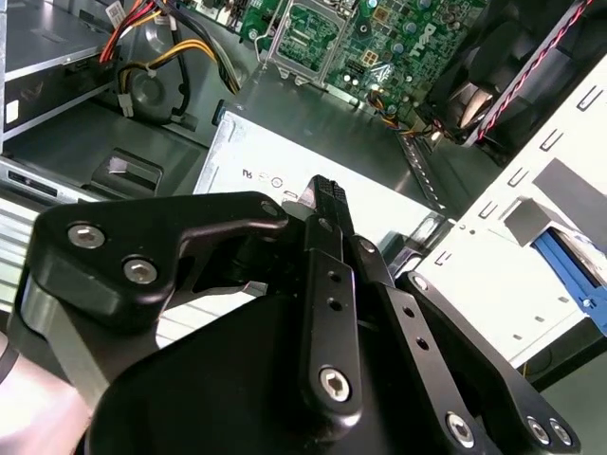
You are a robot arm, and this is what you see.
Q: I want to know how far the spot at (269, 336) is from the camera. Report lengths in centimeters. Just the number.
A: 7.9
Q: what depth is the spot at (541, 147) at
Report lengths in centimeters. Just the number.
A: 17.9
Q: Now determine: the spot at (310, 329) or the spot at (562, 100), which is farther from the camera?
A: spot at (562, 100)
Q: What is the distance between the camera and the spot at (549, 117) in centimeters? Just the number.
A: 17.3
